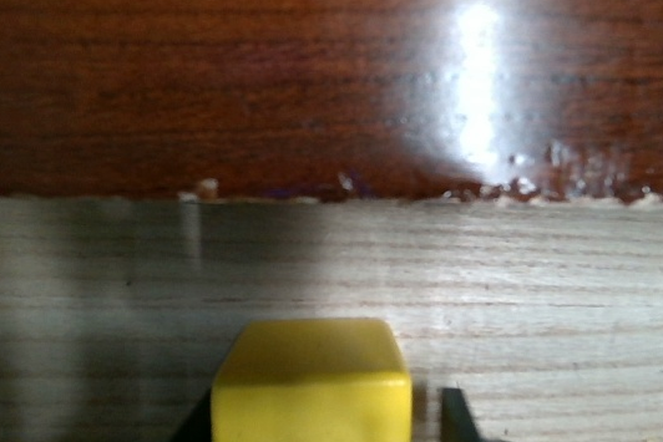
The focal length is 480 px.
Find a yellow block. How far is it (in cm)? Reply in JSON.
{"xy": [313, 394], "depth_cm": 11.7}
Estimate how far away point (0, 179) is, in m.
0.068
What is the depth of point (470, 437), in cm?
12.3
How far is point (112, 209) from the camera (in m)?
0.154
